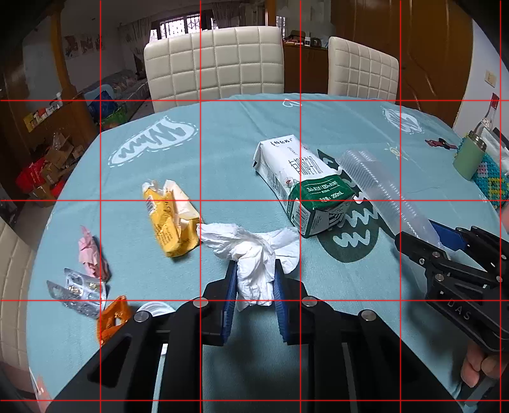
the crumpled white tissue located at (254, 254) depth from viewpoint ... 11.5cm.
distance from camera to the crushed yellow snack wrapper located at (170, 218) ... 15.2cm.
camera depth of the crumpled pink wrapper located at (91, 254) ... 12.9cm.
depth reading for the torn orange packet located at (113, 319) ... 10.6cm.
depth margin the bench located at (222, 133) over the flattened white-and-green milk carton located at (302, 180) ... 12.8cm.
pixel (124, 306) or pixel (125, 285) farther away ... Pixel (125, 285).
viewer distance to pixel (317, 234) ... 16.4cm.
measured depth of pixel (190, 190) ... 20.0cm.
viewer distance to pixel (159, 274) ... 14.2cm.
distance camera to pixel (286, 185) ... 15.7cm.
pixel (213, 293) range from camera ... 8.4cm.
